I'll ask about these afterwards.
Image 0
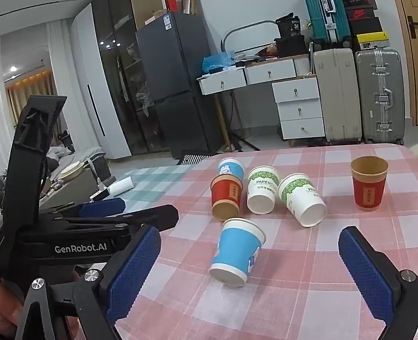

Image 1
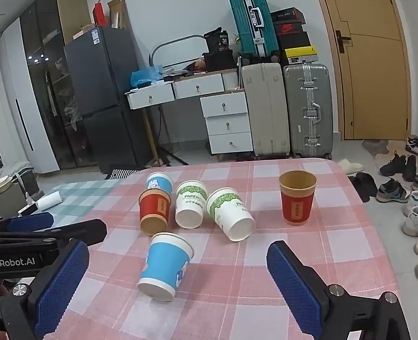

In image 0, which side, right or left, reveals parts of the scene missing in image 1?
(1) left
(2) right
(1)
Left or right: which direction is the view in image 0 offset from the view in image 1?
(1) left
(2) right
(1)
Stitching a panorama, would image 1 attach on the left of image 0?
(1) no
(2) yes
(1)
